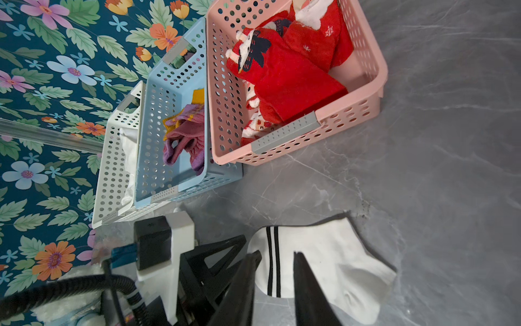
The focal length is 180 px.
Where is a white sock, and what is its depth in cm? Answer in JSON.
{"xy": [355, 279], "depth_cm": 19.8}
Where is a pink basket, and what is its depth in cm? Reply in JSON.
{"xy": [232, 15], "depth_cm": 35.2}
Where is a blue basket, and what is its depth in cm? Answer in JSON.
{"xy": [163, 182], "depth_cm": 39.1}
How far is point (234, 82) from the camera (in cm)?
33.6
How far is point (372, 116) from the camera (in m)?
0.217
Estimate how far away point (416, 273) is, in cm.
17.5
